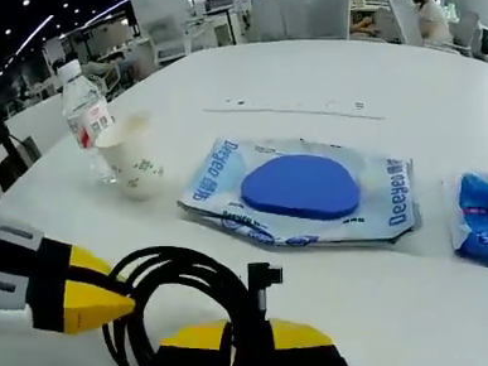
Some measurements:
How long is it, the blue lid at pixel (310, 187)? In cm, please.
About 11.8cm

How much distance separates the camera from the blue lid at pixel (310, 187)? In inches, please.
About 9.9in

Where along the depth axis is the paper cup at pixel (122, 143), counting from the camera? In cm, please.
About 26.3cm

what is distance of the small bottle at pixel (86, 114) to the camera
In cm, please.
About 28.4cm

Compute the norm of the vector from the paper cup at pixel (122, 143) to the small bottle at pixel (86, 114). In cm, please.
About 8.7cm

